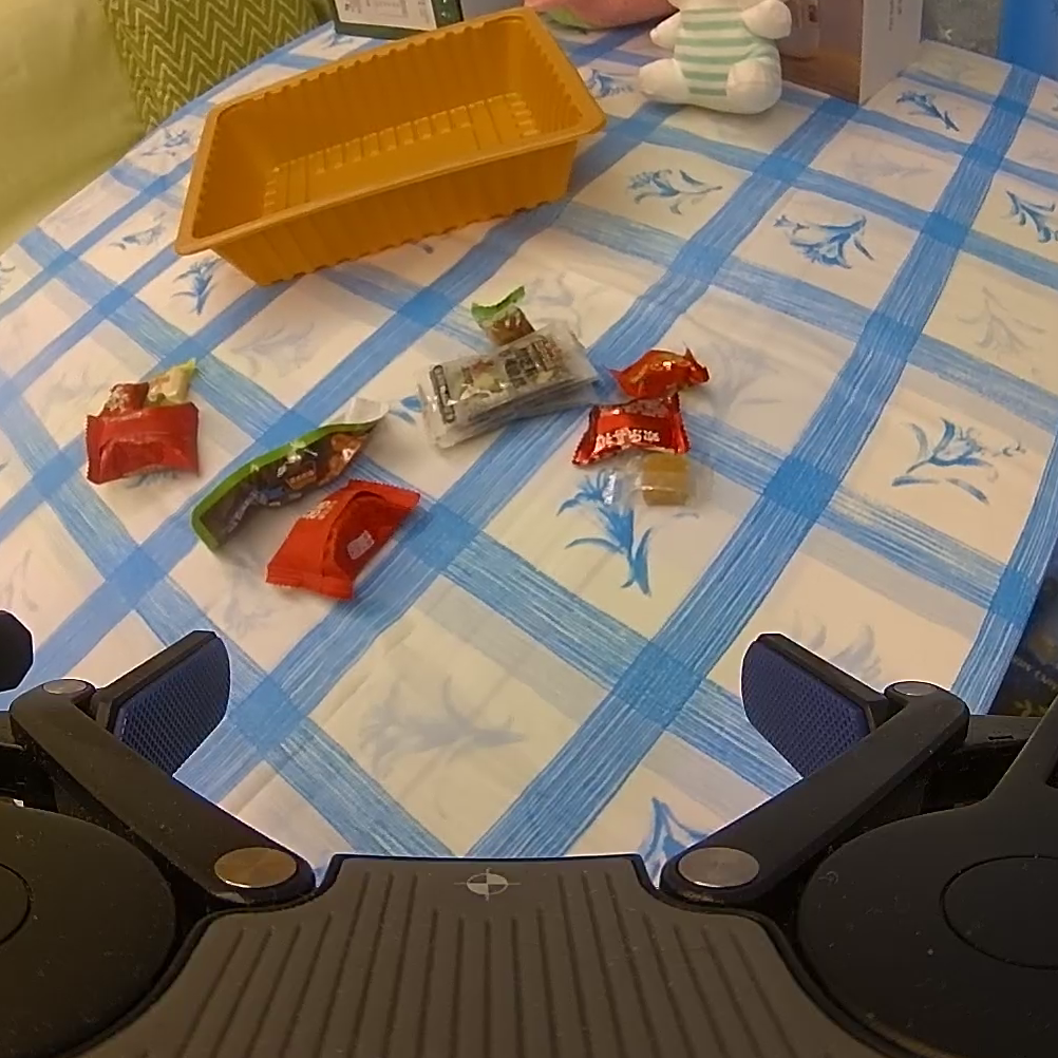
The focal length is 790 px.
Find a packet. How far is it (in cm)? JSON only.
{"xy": [320, 456], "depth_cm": 38.0}
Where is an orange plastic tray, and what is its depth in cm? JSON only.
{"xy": [414, 136], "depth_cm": 58.7}
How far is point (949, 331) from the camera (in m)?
0.37
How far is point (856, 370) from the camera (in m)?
0.37
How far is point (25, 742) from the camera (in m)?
0.07
